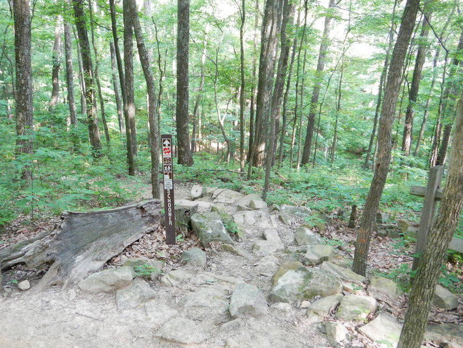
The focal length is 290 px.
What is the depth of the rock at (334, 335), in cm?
319.3
